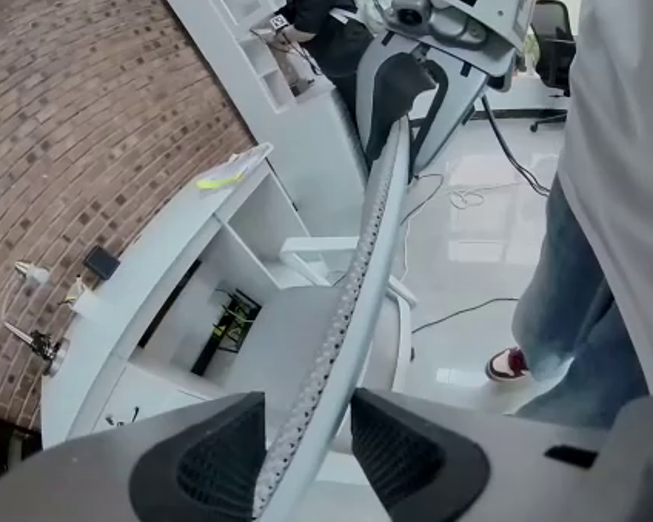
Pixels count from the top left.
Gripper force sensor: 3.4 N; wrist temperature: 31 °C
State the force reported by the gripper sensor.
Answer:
The gripper force sensor reads 3.4 N.
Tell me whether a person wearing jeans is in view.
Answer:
Yes, on the right.
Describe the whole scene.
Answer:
The view looks down at a tilted angle on a room with a glossy pale floor, white furniture with open shelves, and a brick-patterned wall. Dark gripper fingers are at the bottom, with a long pale curved strip with a dotted surface running up between them to another mechanical device. A person in jeans and a light top stands on the right, and cables lie on the floor.
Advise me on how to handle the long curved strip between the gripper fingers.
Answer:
Grip it gently and avoid bending it sharply.
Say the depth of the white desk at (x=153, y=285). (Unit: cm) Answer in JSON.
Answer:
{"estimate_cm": 50.0}
